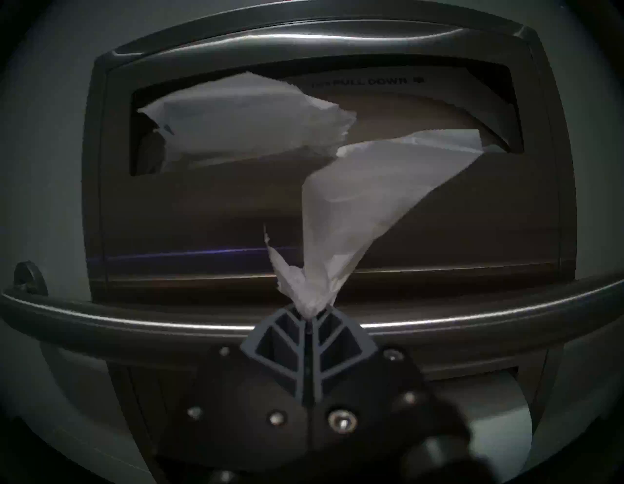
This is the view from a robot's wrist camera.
Question: How far does pixel (436, 354) lie from the point of view of this shot?
Answer: roughly 10.6cm

Question: How far does pixel (489, 222) lie from the point of view of this shot?
Answer: roughly 16.9cm

Question: How far does pixel (439, 265) lie from the point of view of this shot?
Answer: roughly 18.0cm

Question: How far does pixel (488, 246) lie from the point of view of this shot?
Answer: roughly 17.3cm

Question: How far does pixel (377, 335) lie from the point of view of this shot?
Answer: roughly 11.1cm

Question: How far does pixel (329, 322) lie from the point of view of this shot?
Answer: roughly 10.3cm

Question: In this picture, how far from the camera is pixel (429, 93)?
Answer: roughly 18.9cm

